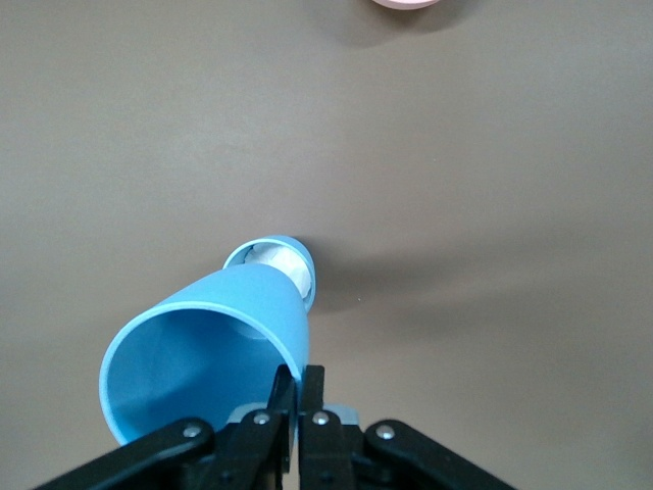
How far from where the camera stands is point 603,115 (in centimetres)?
40.0

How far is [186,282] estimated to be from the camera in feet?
1.424

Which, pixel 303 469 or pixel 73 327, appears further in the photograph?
pixel 73 327

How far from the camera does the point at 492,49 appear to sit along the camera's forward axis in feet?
1.289

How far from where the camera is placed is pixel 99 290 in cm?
43.7

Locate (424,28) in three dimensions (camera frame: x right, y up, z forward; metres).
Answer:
(0.096, 0.218, 0.391)

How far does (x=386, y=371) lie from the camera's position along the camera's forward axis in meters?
0.445

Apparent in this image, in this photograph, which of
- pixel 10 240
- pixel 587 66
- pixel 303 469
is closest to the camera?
pixel 303 469

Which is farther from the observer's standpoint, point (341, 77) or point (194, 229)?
point (194, 229)

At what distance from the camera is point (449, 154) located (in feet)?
1.342

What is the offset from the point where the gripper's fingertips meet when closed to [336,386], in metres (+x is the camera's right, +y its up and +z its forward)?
(0.019, -0.099, 0.285)

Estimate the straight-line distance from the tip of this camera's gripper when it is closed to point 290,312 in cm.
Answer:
3.5

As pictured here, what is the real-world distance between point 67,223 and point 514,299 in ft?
1.624

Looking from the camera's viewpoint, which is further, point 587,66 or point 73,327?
point 73,327

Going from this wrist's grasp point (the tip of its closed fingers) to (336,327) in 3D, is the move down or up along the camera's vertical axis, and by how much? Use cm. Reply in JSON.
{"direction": "down", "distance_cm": 3.0}

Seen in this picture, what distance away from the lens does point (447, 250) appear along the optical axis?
0.424m

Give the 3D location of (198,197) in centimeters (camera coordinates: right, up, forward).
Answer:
(-13.9, 5.2, 42.0)

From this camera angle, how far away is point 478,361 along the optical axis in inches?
17.38

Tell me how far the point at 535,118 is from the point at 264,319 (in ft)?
1.245

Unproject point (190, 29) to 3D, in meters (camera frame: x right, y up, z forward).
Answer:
(-0.140, 0.220, 0.395)

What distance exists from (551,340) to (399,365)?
171 millimetres

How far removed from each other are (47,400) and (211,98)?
0.397m

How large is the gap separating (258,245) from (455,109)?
0.242 metres

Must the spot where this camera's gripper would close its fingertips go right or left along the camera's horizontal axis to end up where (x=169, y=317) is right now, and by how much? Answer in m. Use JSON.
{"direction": "left", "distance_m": 0.069}

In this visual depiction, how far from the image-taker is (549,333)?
435 millimetres

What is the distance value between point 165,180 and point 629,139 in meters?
0.485

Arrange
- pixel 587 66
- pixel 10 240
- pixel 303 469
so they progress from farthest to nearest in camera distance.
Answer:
pixel 10 240 > pixel 587 66 > pixel 303 469
